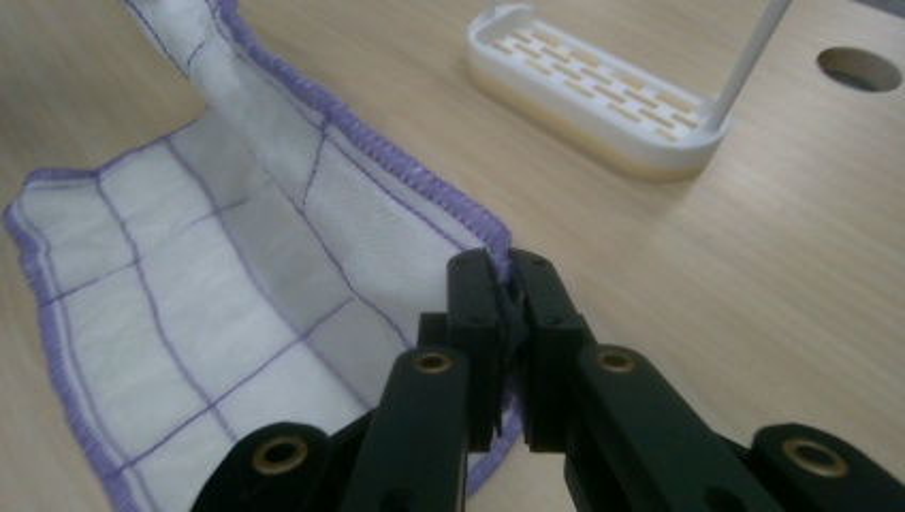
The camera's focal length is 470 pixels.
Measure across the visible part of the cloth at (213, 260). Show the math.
Actual size ≈ 16.9 cm
Edge pixels: (73, 429), (342, 105)
Size in the image = √((342 − 73)² + (429 − 105)²) = 421 px
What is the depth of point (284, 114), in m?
0.182
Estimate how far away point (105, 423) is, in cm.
18.6
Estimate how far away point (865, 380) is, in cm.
18.9
